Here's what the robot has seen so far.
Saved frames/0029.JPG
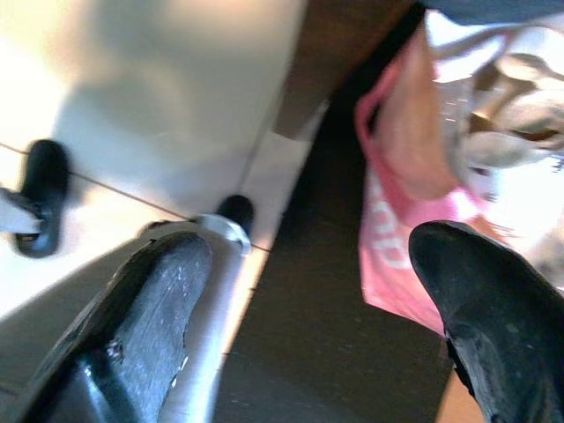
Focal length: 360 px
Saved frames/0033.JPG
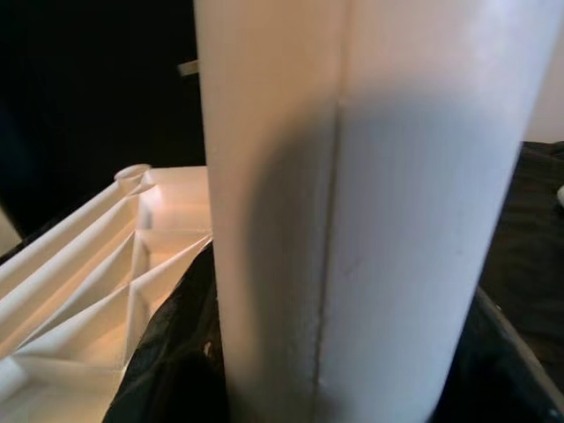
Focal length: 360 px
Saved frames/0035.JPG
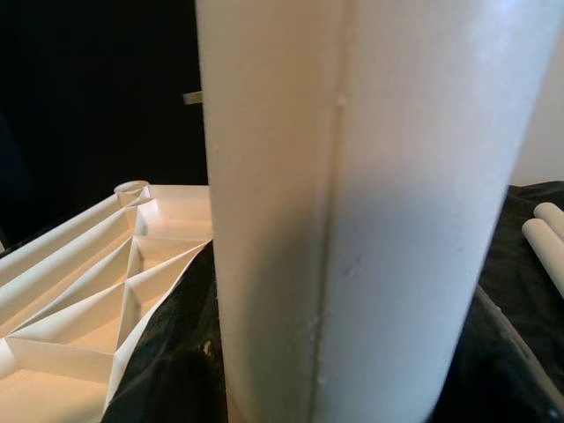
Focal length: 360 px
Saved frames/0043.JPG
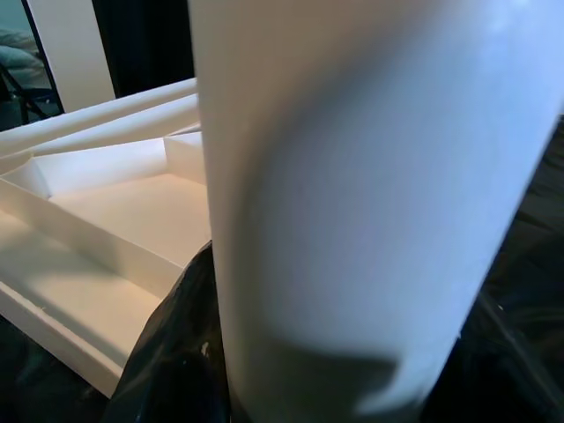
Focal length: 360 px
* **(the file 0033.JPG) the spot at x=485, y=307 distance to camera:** 0.062 metres
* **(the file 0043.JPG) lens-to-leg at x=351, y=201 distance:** 0.049 metres
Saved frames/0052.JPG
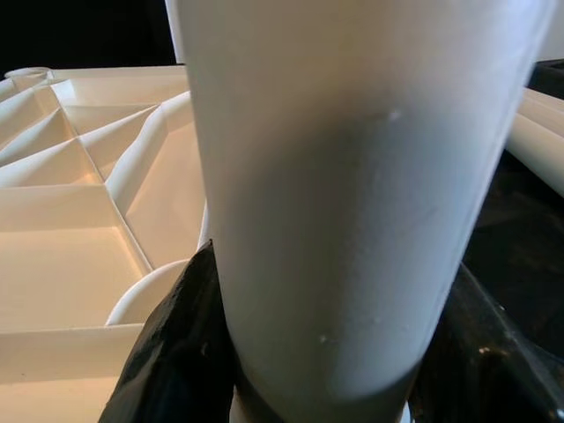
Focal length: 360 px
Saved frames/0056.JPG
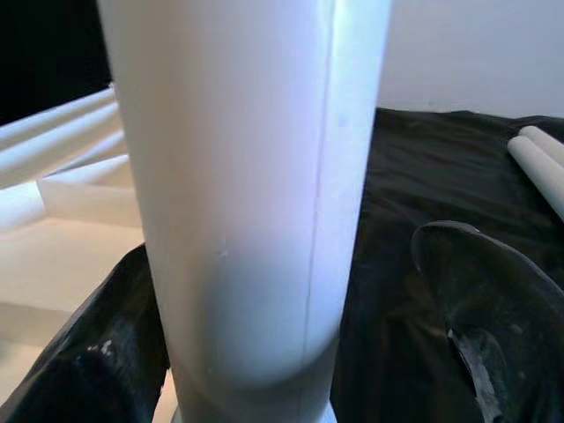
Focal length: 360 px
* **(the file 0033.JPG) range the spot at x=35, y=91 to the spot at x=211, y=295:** 1.003 metres
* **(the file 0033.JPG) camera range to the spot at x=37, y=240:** 0.401 metres
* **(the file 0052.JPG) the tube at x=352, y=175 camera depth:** 0.048 metres
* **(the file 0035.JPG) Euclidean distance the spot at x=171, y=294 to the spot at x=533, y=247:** 0.438 metres
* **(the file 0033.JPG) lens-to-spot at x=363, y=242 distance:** 0.052 metres
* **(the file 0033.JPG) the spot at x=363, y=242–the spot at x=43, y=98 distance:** 1.014 metres
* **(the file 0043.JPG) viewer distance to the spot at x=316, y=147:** 0.046 metres
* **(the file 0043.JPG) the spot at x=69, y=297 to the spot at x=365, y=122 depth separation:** 0.126 metres
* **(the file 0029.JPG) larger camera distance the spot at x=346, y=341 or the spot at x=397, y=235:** the spot at x=346, y=341
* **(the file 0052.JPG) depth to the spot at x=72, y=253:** 0.193 metres
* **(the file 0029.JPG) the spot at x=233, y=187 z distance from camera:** 0.606 metres
